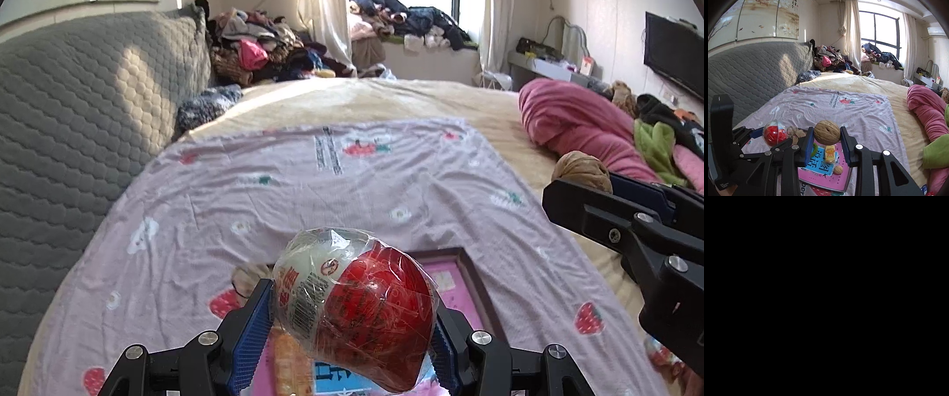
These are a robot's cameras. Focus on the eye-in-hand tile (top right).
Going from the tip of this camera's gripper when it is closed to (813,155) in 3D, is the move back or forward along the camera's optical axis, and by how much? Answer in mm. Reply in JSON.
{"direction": "forward", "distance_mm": 205}

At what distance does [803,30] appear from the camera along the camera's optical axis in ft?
4.571

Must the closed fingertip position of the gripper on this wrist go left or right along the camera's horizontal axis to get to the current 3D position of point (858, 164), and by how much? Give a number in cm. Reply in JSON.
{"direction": "right", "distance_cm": 2.5}

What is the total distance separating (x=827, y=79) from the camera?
120.5 centimetres

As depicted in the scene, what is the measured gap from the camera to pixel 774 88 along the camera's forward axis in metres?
0.839

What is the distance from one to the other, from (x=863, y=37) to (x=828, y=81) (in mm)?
2595

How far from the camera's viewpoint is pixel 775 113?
56.6cm

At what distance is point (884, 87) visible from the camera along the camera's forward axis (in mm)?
1009

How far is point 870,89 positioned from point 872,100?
11.02 inches

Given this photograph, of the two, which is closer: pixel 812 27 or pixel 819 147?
pixel 819 147

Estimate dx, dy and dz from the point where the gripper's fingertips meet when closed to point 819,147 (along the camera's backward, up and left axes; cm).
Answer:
(-24.7, -14.7, 3.5)

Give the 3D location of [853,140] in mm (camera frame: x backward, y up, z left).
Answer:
(-92, -38, -28)

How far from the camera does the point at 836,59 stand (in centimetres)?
167.6

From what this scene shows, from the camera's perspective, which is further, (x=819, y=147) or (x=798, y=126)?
(x=798, y=126)

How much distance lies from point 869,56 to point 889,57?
606 millimetres

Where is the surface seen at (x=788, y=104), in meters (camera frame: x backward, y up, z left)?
(-0.658, 0.010, 0.298)

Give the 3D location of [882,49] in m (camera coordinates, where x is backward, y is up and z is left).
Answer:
(-2.307, 1.876, -1.830)

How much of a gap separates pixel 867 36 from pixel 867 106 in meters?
3.020

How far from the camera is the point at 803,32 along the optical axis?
142.4 cm

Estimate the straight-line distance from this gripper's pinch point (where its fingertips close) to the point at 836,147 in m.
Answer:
0.288

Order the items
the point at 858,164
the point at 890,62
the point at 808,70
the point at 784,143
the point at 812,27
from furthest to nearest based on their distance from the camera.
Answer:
1. the point at 890,62
2. the point at 812,27
3. the point at 808,70
4. the point at 784,143
5. the point at 858,164

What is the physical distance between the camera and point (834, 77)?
1.279m

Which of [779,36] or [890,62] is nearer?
[779,36]

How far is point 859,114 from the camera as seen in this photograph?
543 mm

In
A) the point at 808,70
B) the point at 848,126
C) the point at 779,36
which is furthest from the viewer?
the point at 808,70

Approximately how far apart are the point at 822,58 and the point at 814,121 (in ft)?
4.787

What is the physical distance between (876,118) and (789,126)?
0.515 meters
